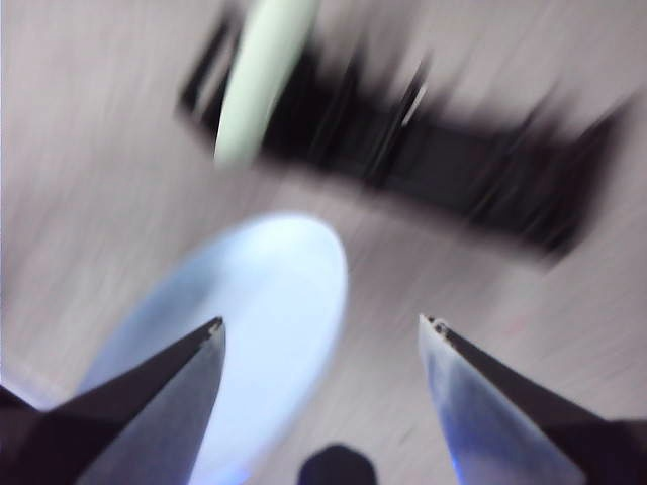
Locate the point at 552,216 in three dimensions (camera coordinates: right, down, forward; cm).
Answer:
(19.4, -2.1, 40.3)

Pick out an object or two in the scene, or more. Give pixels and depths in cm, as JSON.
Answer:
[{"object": "blurred rack", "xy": [445, 162], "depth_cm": 46.5}]

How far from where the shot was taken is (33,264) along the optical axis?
53.9 cm

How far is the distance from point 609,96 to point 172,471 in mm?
513

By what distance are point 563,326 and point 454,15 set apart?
0.356 metres

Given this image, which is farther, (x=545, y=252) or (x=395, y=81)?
(x=395, y=81)

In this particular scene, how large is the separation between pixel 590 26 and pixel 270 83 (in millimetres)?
352

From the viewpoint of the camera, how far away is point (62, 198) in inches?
22.03

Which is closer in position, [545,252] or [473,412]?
[473,412]

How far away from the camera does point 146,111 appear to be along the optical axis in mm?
572

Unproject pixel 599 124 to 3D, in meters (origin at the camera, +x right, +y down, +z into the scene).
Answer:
(0.228, -0.099, 0.389)

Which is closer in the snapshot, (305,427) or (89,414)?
(89,414)

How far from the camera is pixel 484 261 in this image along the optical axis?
1.427 ft

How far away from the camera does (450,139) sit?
471 millimetres

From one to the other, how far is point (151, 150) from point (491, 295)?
1.382ft

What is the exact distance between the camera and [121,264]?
515 mm

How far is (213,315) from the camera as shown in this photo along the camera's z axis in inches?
17.32

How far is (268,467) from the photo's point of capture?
41.9 cm
